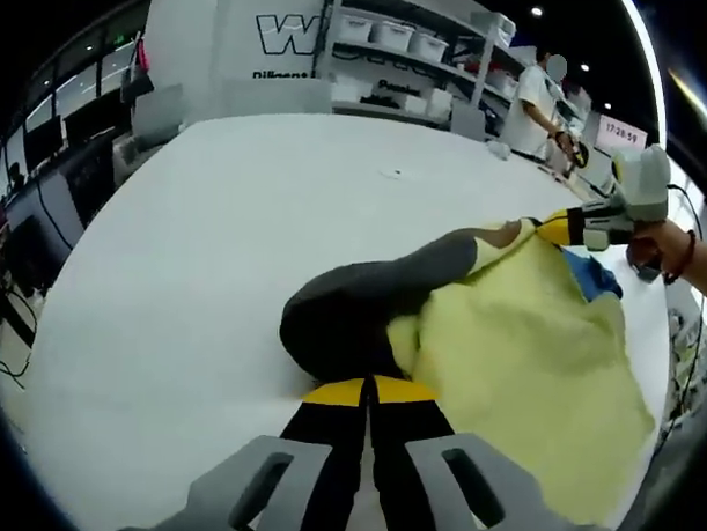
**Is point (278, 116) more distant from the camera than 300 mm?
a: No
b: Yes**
b

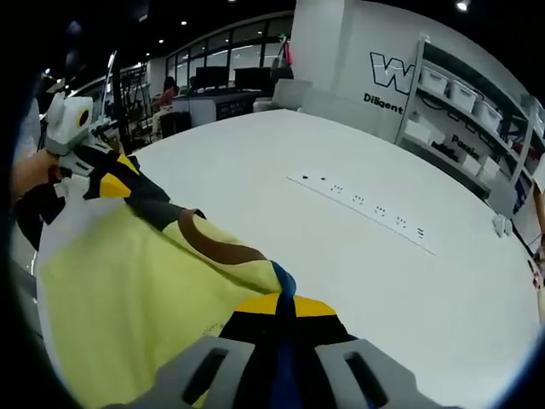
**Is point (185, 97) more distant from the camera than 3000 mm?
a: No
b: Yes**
a

